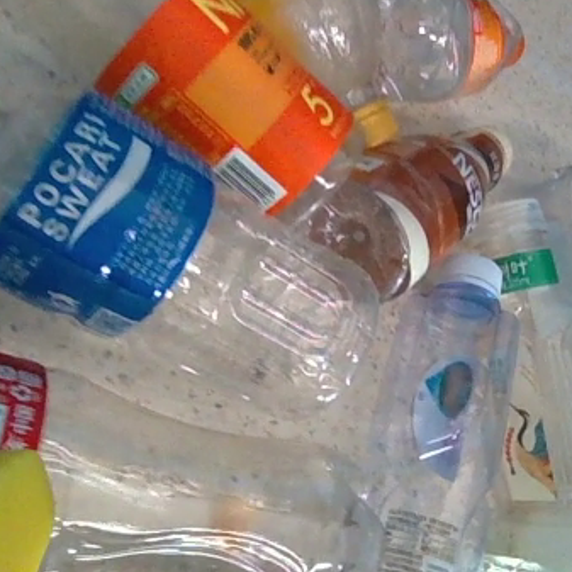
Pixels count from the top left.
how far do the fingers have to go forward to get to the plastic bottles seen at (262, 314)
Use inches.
Roughly 4.1 inches
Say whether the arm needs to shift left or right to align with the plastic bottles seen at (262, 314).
Left
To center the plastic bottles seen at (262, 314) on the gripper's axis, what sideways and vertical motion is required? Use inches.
1.4 inches to the left; 1.5 inches down
